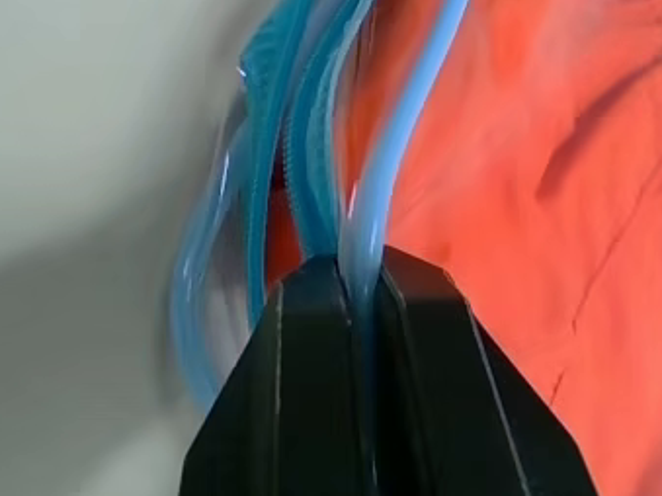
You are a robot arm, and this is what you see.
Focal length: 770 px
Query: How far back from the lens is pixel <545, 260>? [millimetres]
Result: around 152 millimetres
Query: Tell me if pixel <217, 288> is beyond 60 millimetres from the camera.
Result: yes
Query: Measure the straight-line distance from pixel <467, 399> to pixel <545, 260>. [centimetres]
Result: around 9.0 centimetres
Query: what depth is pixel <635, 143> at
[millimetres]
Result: around 176 millimetres
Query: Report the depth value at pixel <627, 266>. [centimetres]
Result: around 17.0 centimetres
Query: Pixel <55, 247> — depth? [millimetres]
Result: around 114 millimetres
